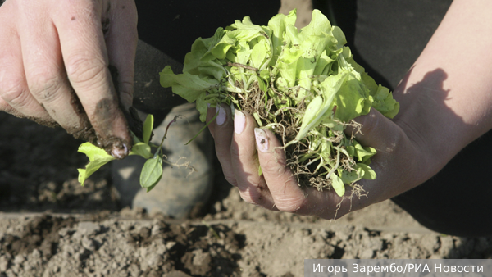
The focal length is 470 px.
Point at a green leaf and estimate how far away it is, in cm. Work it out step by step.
Pixel: (187, 84)
Opposite edges: (161, 78), (216, 88)
Apparent size = sqrt((216 - 161)^2 + (88 - 78)^2) = 56 px
True size: about 3.3 cm
Distance from the camera = focal length * true size / apparent size = 470 * 3.3 / 56 = 27.7 cm
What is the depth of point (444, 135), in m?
0.33
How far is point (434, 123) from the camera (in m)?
0.33
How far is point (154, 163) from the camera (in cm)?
25.5
